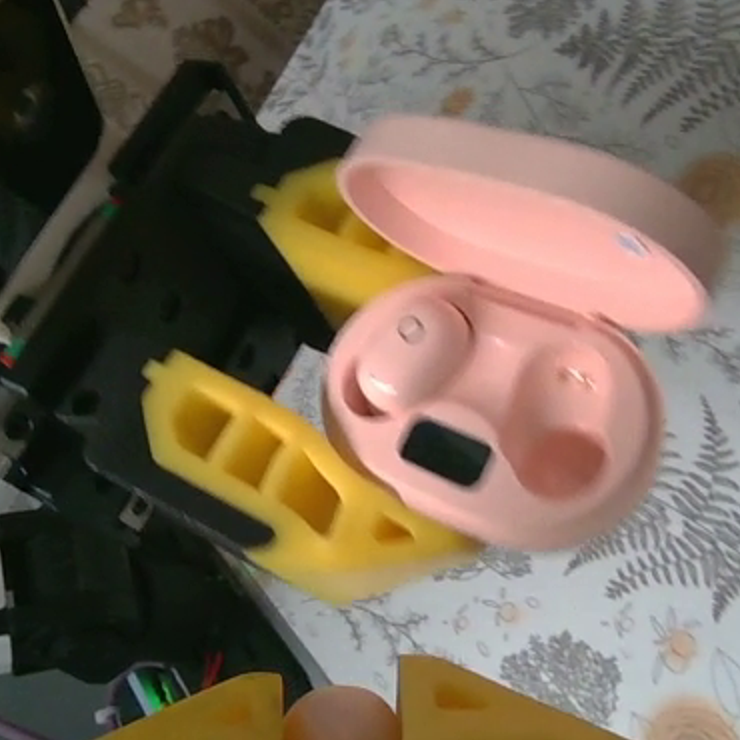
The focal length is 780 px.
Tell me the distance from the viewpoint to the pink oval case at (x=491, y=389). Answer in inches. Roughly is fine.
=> 5 in.
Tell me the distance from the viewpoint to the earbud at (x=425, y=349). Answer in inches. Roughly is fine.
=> 5 in.
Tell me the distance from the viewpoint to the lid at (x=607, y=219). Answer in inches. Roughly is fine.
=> 4 in.
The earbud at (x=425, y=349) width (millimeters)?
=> 13 mm.
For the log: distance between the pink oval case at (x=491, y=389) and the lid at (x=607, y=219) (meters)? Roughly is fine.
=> 0.04 m.
